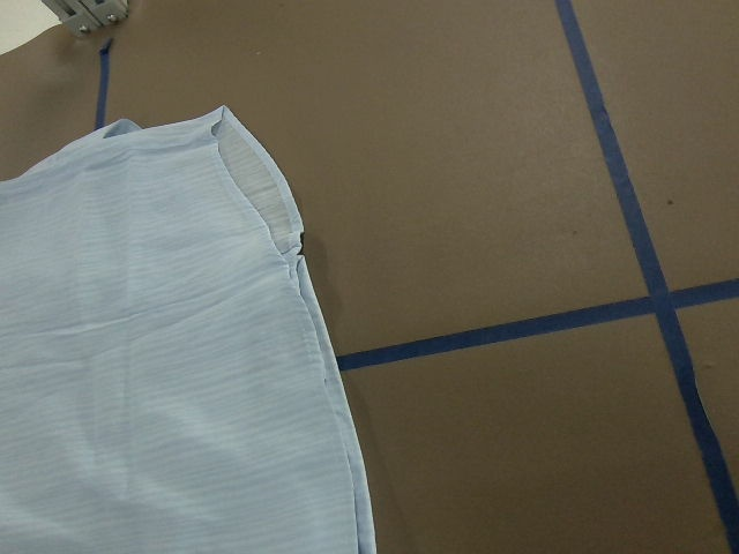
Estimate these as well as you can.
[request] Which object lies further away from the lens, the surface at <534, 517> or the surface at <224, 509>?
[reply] The surface at <224, 509>
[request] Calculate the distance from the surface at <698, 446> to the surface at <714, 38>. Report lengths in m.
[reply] 0.249 m
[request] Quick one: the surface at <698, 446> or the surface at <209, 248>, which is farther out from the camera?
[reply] The surface at <209, 248>
